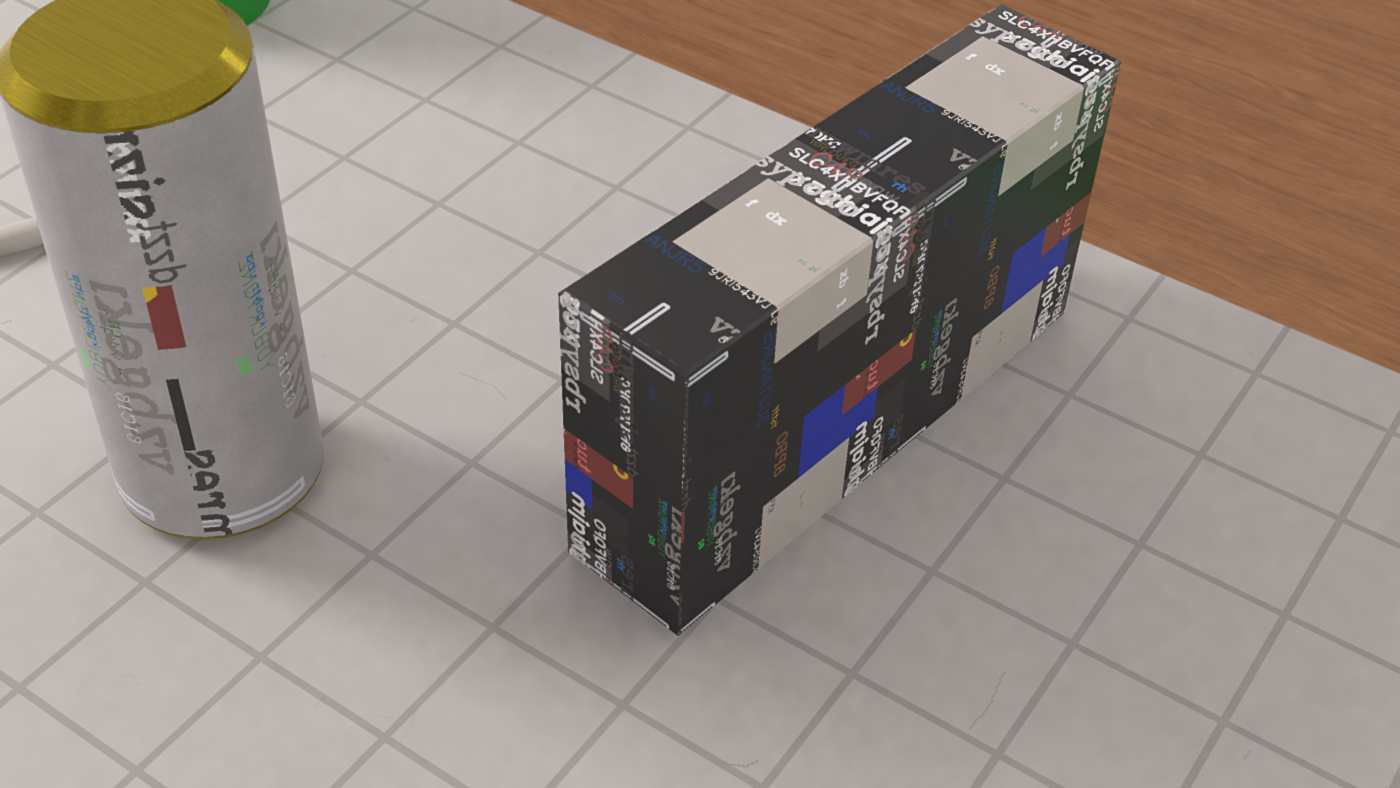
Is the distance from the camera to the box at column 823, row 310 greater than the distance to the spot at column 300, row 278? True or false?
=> False.
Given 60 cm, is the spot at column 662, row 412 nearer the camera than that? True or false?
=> True.
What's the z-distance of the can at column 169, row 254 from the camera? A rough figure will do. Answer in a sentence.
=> The camera is 38 cm from the can at column 169, row 254.
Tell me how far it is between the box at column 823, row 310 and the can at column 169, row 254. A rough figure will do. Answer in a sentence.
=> My estimate is 14 cm.
